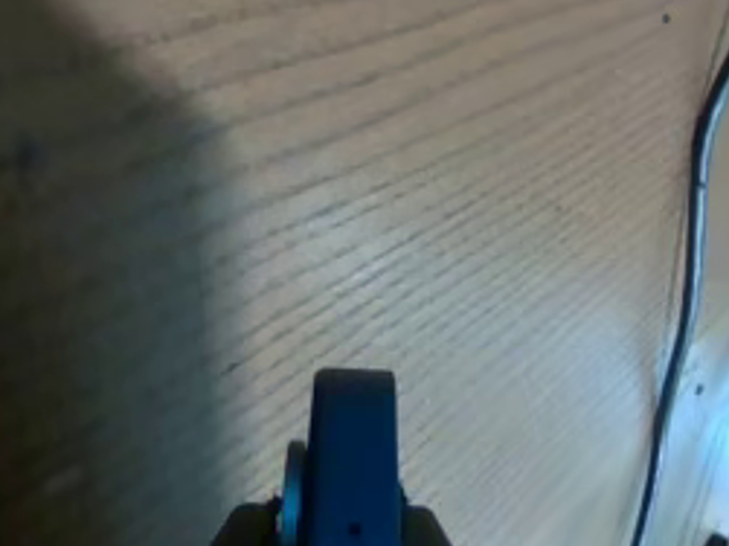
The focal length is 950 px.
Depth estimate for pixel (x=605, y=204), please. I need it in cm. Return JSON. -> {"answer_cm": 20.8}
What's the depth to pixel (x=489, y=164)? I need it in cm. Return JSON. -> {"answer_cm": 15.2}
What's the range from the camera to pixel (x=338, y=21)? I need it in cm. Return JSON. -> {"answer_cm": 10.7}
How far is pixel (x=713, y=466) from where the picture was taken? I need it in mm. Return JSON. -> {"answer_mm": 470}
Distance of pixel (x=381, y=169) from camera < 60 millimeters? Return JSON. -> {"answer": false}
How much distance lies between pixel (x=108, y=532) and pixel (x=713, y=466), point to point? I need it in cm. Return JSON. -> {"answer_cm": 42.1}
